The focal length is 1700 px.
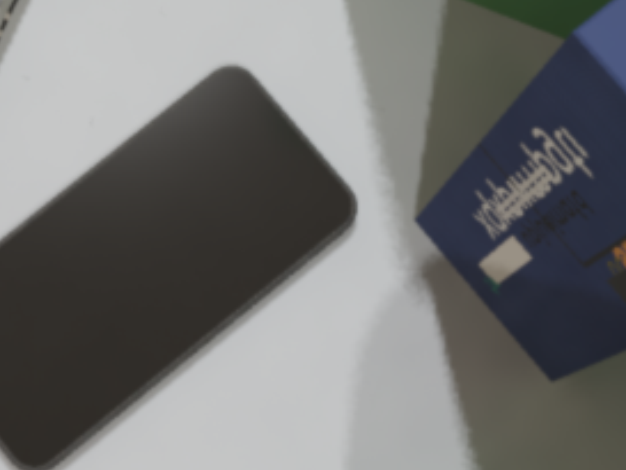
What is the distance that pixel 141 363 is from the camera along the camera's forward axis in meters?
0.553

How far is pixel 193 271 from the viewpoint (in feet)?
1.841

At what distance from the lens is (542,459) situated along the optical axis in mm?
570

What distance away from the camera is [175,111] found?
571 mm

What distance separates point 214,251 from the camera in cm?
56.3

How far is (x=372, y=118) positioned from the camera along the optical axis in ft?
1.924

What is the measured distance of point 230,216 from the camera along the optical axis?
56.6 cm
